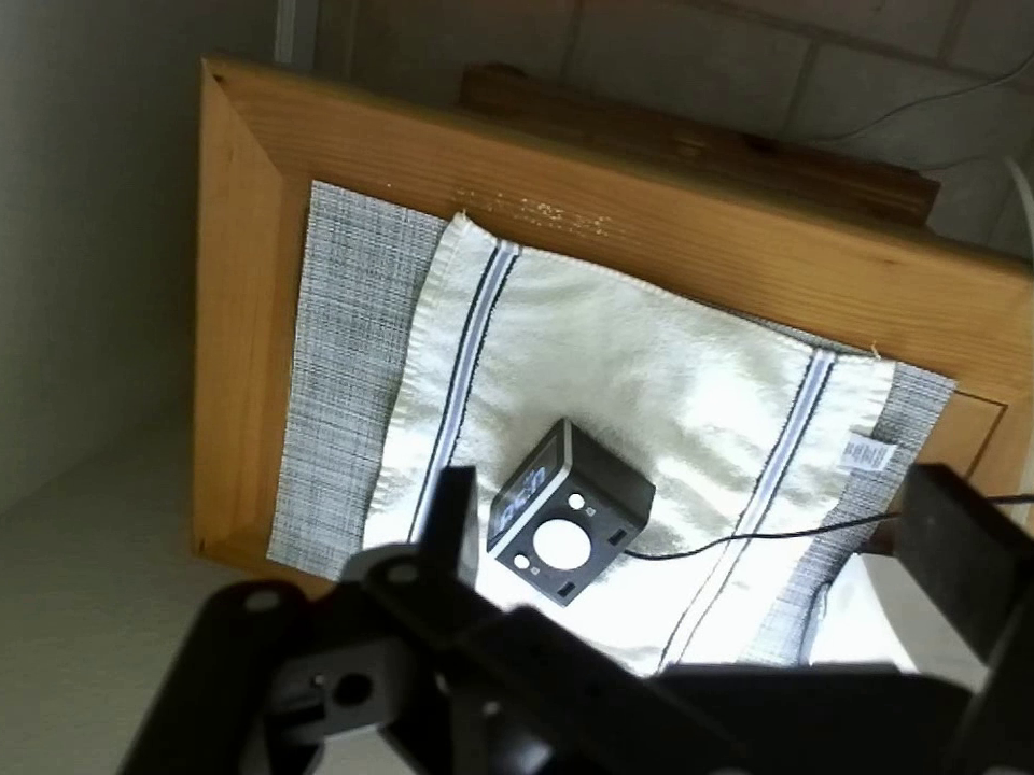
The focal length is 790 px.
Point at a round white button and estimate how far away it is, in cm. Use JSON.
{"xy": [561, 539], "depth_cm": 52.7}
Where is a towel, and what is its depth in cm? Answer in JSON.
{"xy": [724, 405], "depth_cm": 53.4}
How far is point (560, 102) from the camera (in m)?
1.113
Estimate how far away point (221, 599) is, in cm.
10.7
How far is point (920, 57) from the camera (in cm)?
104.8
